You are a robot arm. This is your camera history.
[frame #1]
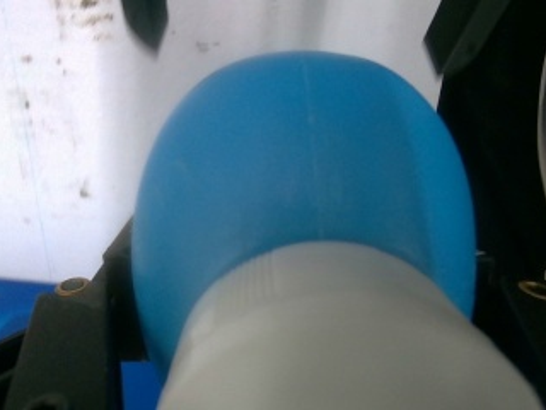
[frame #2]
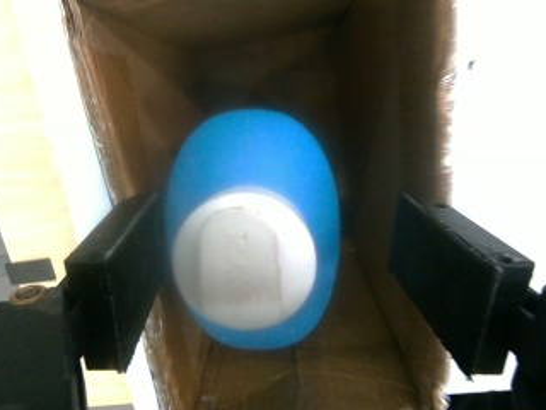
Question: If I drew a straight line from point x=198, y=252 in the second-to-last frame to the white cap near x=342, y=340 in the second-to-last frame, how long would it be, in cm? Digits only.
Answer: 3.7

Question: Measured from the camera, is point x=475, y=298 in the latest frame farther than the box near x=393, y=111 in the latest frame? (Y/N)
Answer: N

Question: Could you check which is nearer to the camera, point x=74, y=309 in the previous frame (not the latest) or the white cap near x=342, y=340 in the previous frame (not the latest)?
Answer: white cap near x=342, y=340 in the previous frame (not the latest)

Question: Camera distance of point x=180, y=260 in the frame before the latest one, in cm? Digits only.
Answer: 7.9

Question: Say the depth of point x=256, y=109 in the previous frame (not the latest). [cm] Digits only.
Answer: 8.2

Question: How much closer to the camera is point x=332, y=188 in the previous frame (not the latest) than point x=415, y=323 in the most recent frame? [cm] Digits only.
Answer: 6.2

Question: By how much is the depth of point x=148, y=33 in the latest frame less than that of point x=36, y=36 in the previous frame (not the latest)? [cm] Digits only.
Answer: 9.4

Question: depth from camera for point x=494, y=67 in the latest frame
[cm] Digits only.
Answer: 25.5

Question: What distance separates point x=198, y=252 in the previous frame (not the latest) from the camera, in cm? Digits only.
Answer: 7.7

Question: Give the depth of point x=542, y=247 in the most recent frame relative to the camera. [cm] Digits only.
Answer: 28.6

